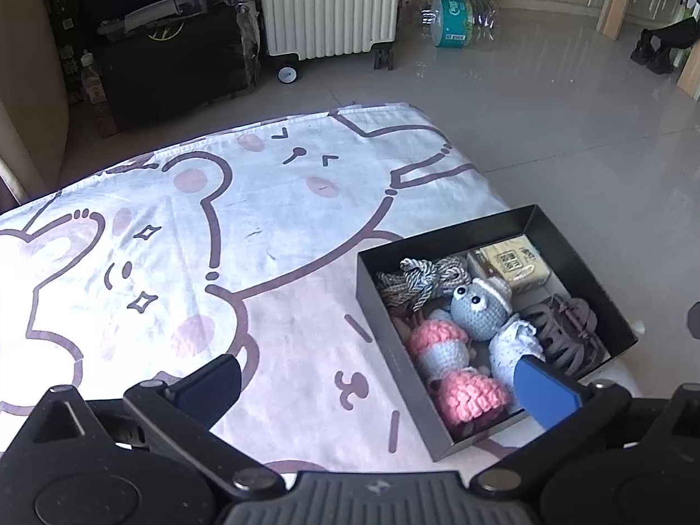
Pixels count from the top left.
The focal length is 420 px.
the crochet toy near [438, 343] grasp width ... 4.8 centimeters
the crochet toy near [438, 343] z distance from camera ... 31.4 centimeters
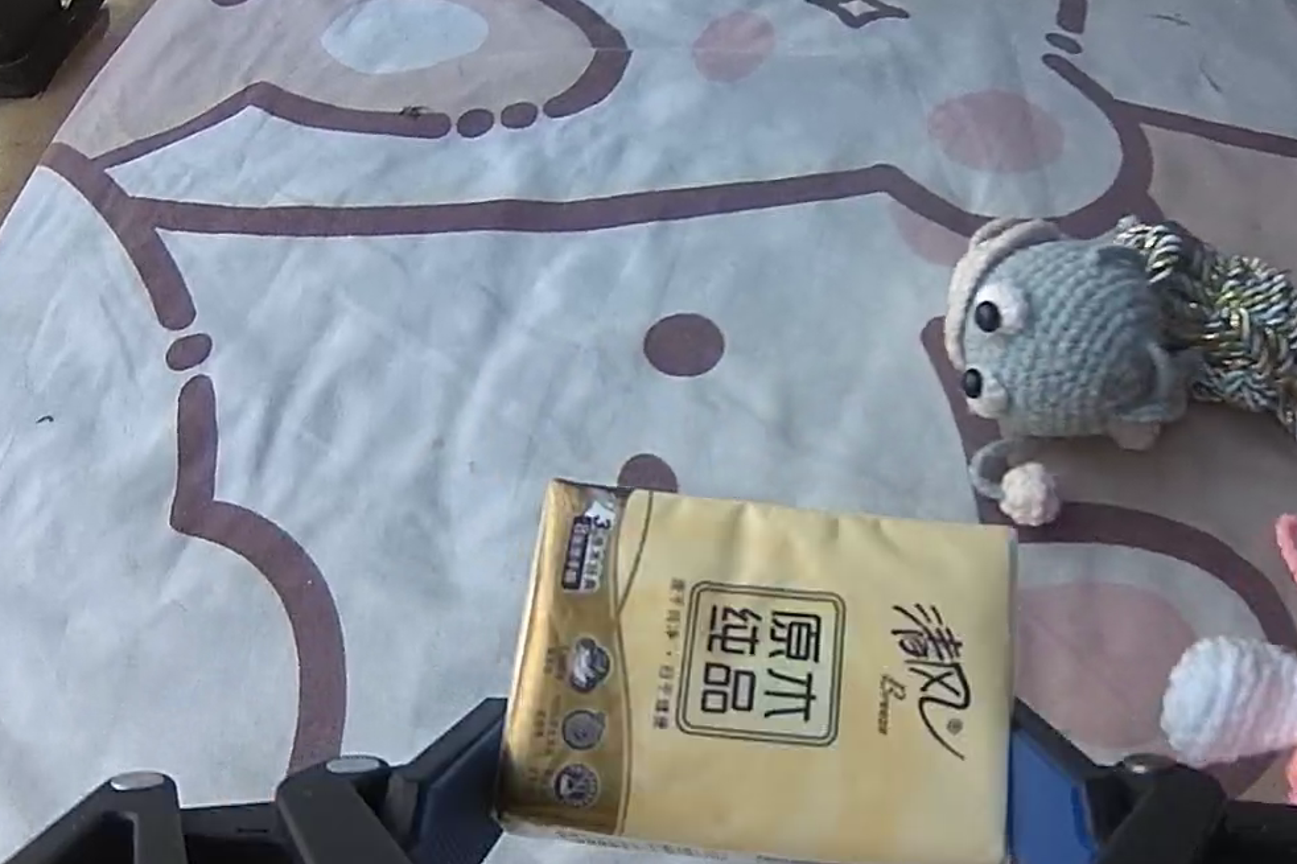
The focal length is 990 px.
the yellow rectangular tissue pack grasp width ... 4.6 centimeters
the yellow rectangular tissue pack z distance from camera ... 12.3 centimeters
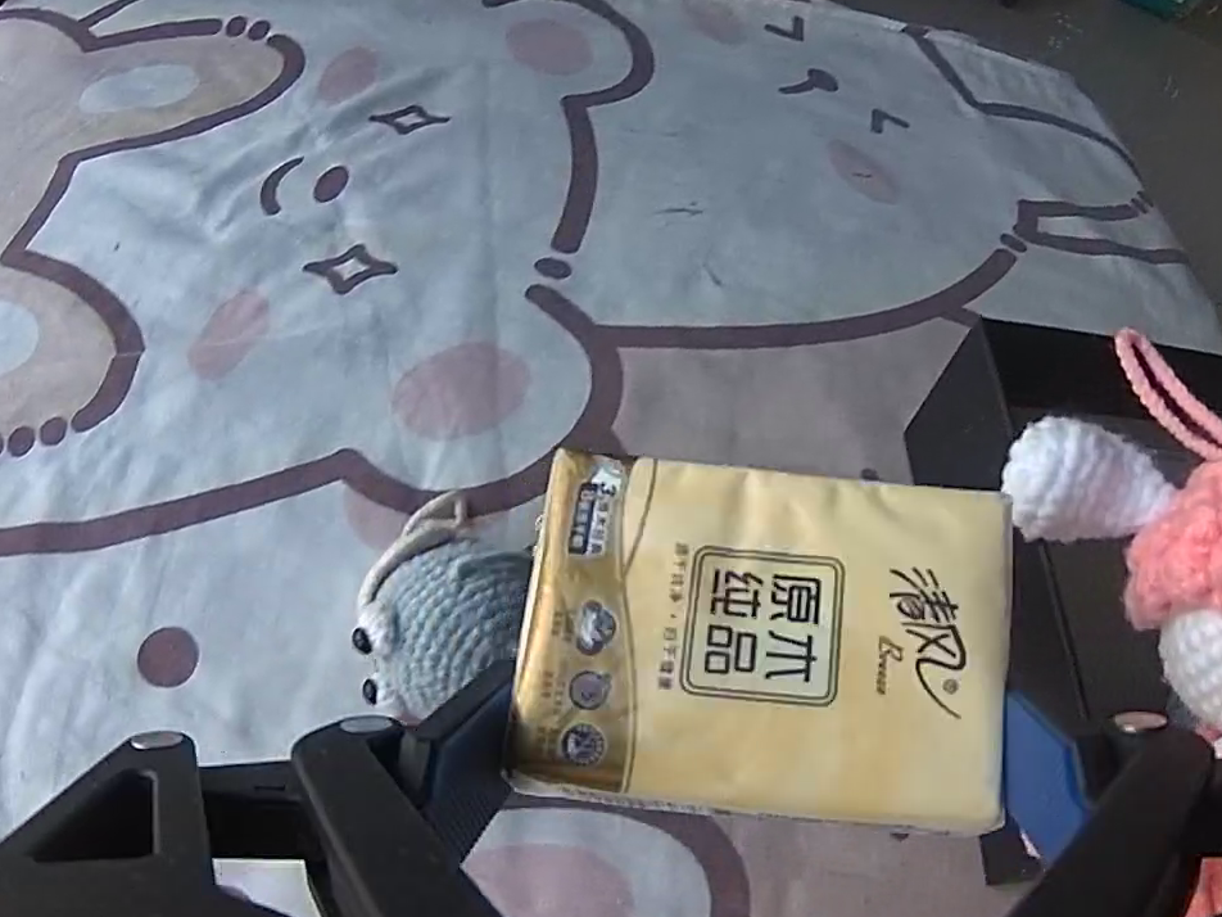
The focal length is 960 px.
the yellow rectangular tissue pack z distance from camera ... 12.3 centimeters
